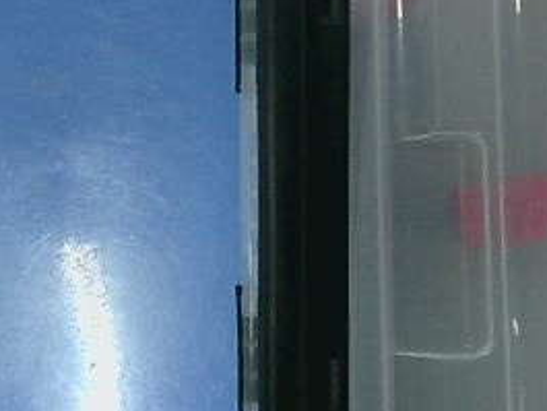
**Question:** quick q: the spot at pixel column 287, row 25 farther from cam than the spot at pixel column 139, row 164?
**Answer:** Nope

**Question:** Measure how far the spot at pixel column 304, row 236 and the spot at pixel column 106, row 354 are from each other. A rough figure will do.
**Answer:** Approx. 8 inches

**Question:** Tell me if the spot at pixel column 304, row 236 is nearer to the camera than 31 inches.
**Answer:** Yep

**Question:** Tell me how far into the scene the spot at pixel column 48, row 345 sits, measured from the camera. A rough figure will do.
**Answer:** Approx. 20 inches

